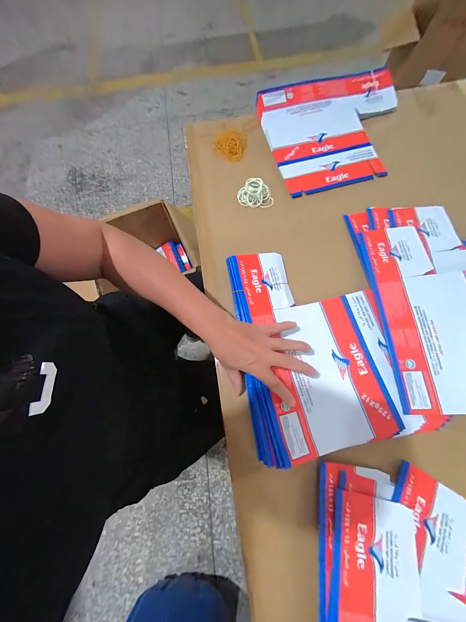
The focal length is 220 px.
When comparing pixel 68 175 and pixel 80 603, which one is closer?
pixel 80 603

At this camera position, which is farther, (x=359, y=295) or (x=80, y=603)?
(x=80, y=603)

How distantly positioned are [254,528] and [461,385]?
38.8 cm

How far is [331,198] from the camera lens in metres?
0.509

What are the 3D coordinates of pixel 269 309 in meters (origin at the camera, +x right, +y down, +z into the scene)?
(0.066, -0.002, 0.396)

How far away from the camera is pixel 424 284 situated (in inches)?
15.88

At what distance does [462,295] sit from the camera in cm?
38.4

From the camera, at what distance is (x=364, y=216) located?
1.574 ft

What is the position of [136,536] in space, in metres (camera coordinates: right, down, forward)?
(-0.400, 0.937, 0.922)

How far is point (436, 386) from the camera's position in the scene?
35.6cm

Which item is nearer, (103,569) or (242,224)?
(242,224)

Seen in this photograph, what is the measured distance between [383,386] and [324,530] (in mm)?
228

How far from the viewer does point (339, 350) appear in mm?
393

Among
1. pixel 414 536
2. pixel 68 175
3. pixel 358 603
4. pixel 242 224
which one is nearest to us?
pixel 358 603

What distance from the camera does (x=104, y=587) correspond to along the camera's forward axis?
87.1cm

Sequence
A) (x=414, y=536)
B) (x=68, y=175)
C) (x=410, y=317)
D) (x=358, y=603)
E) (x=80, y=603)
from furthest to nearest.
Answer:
(x=68, y=175) → (x=80, y=603) → (x=410, y=317) → (x=414, y=536) → (x=358, y=603)

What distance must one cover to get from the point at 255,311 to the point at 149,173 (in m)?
1.817

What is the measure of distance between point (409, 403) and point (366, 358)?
8.8cm

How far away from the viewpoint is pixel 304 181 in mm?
513

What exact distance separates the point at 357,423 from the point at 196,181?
2.085 ft

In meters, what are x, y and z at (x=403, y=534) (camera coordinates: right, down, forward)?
(0.232, 0.303, 0.302)

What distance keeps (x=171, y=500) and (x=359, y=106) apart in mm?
1514

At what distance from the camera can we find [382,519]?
0.307 metres
